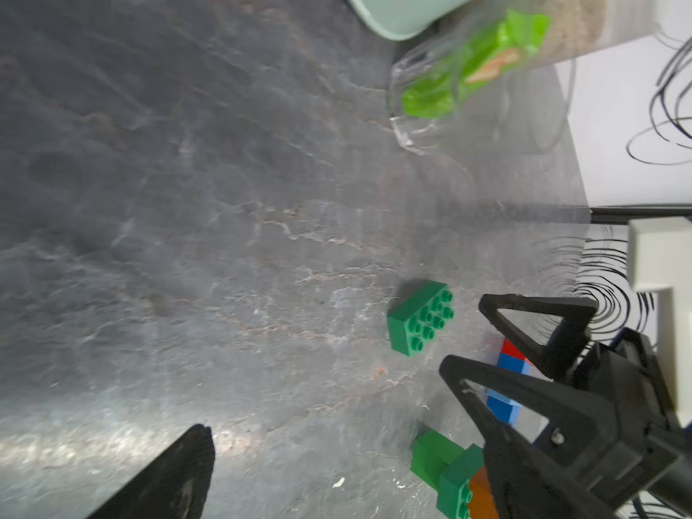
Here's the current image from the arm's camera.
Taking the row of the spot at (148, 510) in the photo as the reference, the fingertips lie above it.
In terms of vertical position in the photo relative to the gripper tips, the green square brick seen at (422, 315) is further up.
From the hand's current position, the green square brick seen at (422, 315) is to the right.
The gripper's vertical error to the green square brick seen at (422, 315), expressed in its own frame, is 5.1 centimeters down.
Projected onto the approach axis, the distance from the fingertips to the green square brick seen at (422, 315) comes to 13.3 centimeters.
